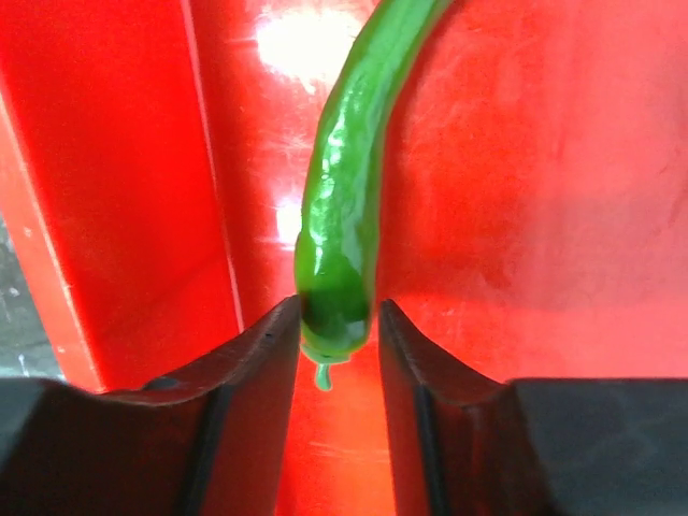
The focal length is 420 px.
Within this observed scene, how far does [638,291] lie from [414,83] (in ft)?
0.377

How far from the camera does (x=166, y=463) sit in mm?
54

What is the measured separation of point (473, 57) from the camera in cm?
13.8

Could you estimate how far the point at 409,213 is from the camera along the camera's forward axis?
0.162 metres

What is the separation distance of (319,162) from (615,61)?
0.324 feet

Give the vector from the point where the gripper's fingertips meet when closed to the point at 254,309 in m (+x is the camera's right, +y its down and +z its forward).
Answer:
(-0.038, 0.005, 0.039)

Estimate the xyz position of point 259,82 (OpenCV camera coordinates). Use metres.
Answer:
(-0.033, -0.063, 0.152)

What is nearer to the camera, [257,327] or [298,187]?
[257,327]

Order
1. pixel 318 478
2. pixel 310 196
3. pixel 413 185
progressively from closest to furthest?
pixel 310 196
pixel 413 185
pixel 318 478

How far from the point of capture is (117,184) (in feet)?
0.397

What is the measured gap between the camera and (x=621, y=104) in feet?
0.447

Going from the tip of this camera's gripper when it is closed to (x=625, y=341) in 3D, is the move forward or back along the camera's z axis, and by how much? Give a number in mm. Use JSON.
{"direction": "forward", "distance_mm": 19}

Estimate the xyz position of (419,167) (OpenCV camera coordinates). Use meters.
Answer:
(0.025, -0.032, 0.155)

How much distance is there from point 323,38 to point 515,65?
64 mm

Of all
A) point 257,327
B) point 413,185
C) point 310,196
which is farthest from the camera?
point 413,185

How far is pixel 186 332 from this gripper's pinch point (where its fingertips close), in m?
0.057

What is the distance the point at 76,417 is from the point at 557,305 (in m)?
0.168

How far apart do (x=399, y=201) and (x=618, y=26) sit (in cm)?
8.7

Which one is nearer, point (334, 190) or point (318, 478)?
point (334, 190)

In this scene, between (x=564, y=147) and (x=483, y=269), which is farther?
(x=483, y=269)

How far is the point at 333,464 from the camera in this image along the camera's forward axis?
8.68 inches

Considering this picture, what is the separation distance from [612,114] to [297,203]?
0.114 m

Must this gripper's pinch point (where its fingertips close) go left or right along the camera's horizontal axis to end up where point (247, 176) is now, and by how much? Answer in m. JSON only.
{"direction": "left", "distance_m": 0.036}

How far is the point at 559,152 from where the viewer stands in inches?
5.70

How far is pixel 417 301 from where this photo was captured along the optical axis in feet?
0.577

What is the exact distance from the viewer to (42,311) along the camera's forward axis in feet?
0.369

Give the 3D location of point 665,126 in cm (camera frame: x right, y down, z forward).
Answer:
(10.2, -4.2, 13.6)
